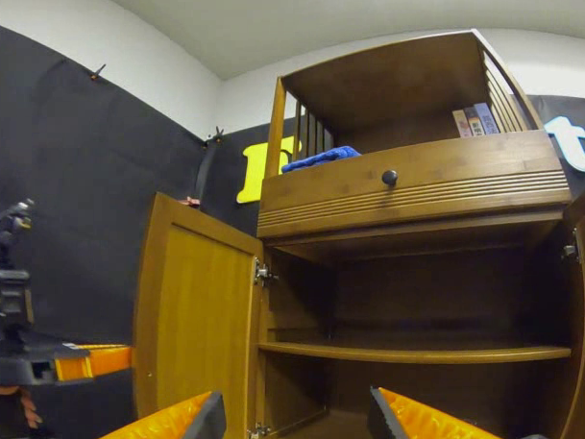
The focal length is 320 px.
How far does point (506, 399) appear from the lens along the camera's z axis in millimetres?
500

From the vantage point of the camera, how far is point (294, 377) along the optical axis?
2.058ft

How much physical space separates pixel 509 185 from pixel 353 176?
27.3cm

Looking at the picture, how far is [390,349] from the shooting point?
0.482m

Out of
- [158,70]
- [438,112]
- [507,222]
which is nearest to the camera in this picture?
[507,222]

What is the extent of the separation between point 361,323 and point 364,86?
2.645ft

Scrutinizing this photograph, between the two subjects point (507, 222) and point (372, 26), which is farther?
point (372, 26)

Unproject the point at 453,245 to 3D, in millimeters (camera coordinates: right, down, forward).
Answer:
(317, 50, 544)

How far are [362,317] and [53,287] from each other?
944mm

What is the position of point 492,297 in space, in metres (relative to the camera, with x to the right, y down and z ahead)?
(0.491, 0.201, 0.616)

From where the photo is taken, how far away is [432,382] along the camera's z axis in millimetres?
630

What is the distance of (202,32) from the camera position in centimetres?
192.9

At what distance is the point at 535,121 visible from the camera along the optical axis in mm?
386

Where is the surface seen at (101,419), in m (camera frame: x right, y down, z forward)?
(-0.626, 0.697, 0.640)

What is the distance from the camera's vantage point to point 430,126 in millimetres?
913

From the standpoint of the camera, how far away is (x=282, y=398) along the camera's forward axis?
0.573 metres

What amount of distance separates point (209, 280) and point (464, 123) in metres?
0.748

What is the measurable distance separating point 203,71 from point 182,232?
239.5 cm

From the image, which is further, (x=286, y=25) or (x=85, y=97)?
(x=286, y=25)

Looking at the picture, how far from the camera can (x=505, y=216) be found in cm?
37.3

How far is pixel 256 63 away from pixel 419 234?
8.340 feet

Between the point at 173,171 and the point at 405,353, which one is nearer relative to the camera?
the point at 405,353

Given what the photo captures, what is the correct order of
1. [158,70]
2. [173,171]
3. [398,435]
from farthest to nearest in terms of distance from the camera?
[158,70]
[173,171]
[398,435]
